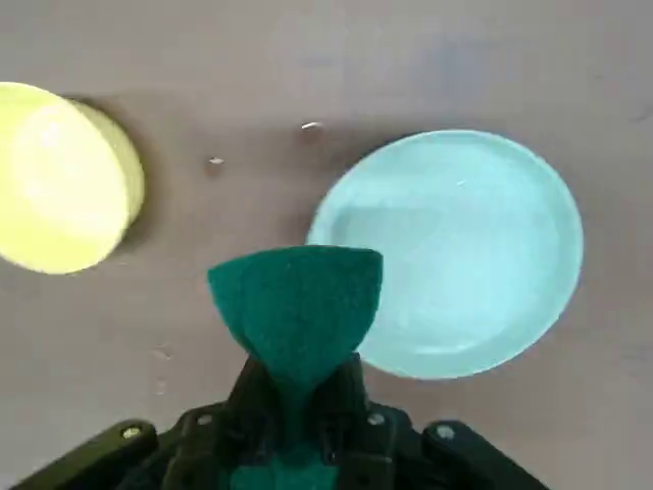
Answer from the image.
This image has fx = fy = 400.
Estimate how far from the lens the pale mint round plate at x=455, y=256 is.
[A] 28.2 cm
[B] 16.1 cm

[A] 28.2 cm

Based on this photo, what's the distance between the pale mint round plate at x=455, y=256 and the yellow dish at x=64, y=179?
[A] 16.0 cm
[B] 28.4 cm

[B] 28.4 cm

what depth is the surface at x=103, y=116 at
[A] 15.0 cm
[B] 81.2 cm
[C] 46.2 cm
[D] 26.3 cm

[D] 26.3 cm

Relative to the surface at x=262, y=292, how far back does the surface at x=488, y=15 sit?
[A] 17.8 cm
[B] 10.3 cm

[B] 10.3 cm

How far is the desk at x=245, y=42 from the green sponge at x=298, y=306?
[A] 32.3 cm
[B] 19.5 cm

[B] 19.5 cm

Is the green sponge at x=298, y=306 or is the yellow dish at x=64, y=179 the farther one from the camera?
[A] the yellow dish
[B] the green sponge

[A] the yellow dish

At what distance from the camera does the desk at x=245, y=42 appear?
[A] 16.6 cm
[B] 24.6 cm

[B] 24.6 cm

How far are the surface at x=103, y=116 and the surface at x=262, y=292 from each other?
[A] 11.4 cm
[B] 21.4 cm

[B] 21.4 cm

